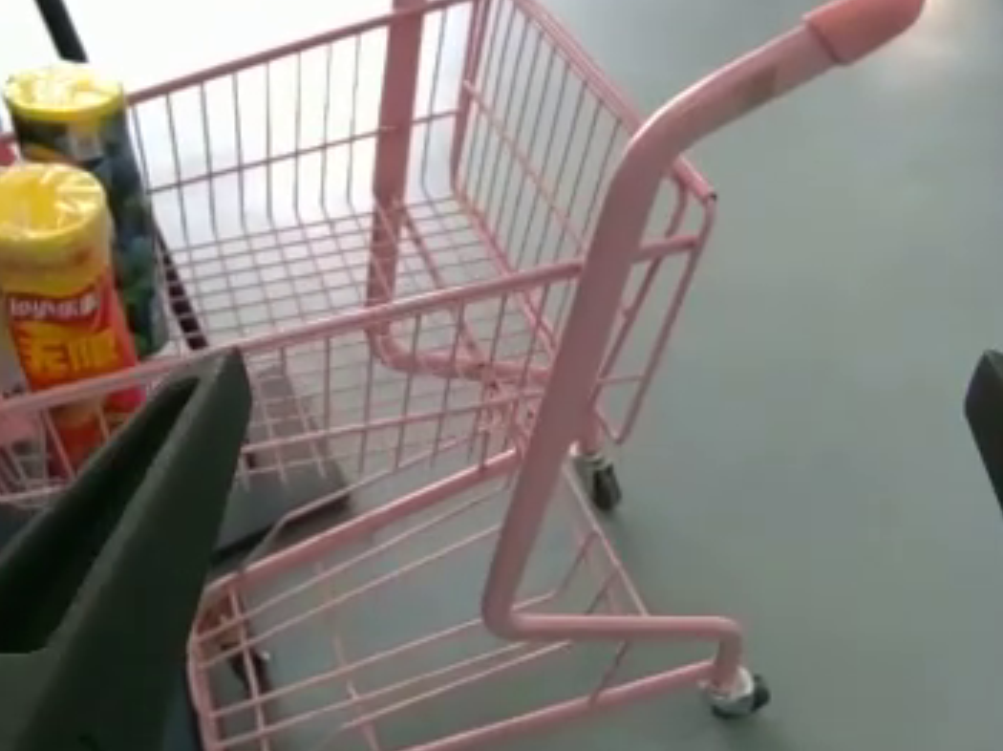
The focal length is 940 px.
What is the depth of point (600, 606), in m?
1.228
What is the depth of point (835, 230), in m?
1.792
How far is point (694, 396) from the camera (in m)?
1.508
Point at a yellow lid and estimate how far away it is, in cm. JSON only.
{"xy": [61, 93], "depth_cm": 57.4}
